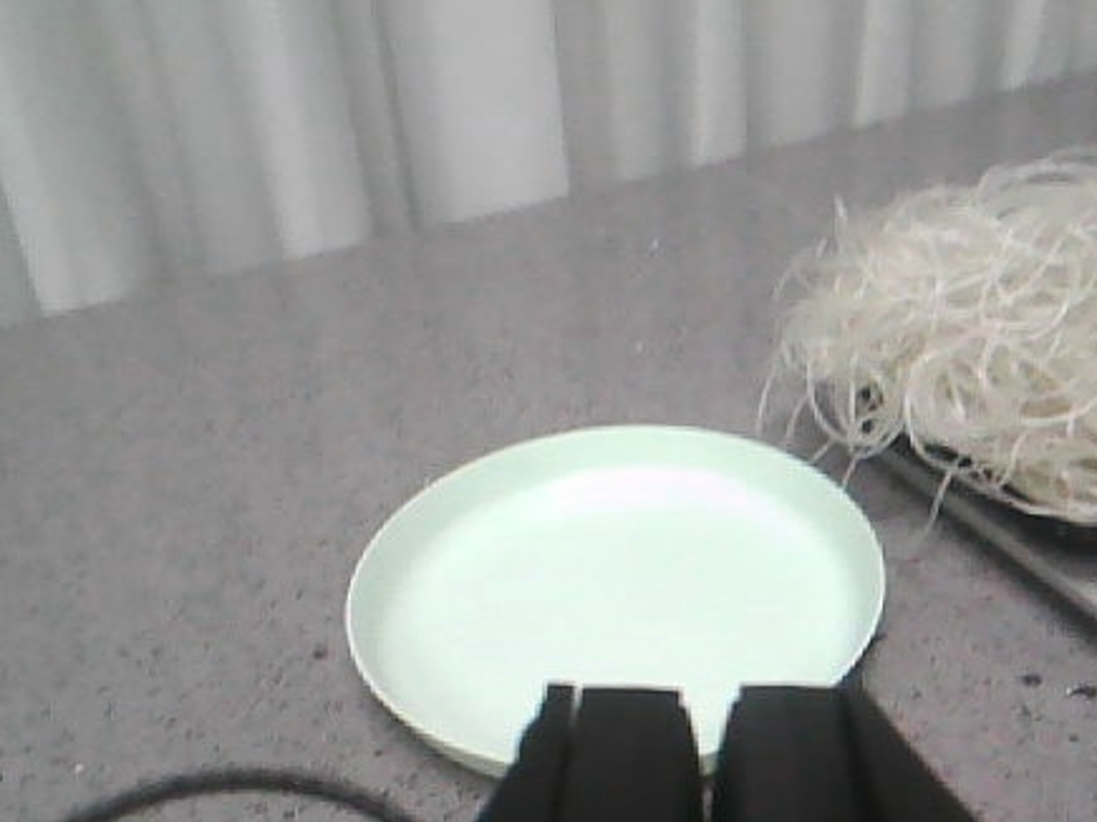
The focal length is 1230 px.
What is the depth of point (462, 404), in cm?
57.8
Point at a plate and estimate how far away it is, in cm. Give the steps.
Position in the image: (682, 558)
Endpoints: (345, 607), (880, 588)
Span in the image = √((880 - 345)² + (607 - 588)²) = 535 px
True span ≈ 18.2 cm
Distance = focal length · true span / span in the image = 1230 · 18.2 / 535 = 41.8 cm
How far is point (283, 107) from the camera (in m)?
0.68
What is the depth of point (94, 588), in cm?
47.2
